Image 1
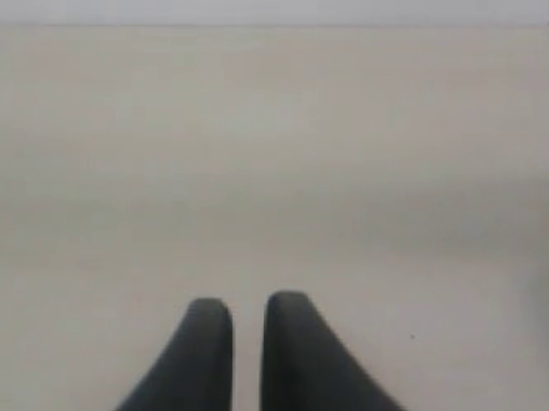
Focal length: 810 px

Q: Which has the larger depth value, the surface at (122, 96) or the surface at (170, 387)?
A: the surface at (122, 96)
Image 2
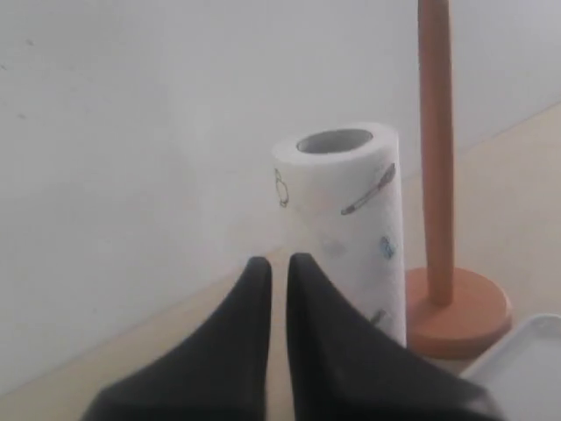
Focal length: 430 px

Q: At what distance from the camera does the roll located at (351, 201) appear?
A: 239 millimeters
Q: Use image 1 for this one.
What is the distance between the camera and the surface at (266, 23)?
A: 679 millimeters
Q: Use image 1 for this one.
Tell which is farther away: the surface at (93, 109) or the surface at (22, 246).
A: the surface at (93, 109)
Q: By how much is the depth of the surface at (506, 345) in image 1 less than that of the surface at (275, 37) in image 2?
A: 163 millimeters
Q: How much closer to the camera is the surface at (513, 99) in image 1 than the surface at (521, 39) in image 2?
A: 304 millimeters
